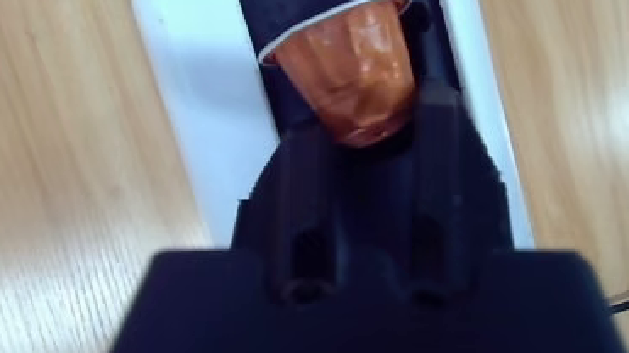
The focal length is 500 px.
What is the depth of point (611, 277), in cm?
41.7
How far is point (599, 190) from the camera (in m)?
0.407
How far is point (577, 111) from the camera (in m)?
0.395
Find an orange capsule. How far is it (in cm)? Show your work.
Position in the image: (355, 78)
Opposite edges: (332, 15), (387, 137)
Apparent size = sqrt((387 - 332)^2 + (137 - 15)^2) = 134 px
Physical size: about 2.8 cm
Depth = focal length * physical size / apparent size = 500 * 2.8 / 134 = 10.4 cm
